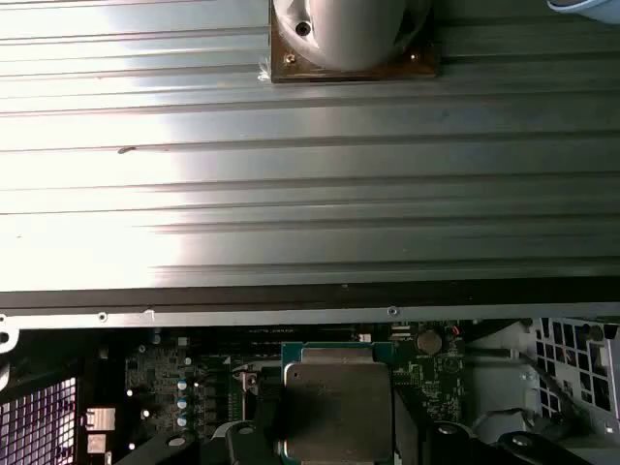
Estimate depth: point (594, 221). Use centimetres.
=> about 35.2 cm
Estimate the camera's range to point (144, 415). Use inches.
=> about 12.5 in
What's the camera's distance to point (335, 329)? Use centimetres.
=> about 32.1 cm
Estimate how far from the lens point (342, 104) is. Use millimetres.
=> about 370 mm
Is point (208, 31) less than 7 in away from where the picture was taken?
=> no
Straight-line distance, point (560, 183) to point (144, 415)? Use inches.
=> about 16.7 in
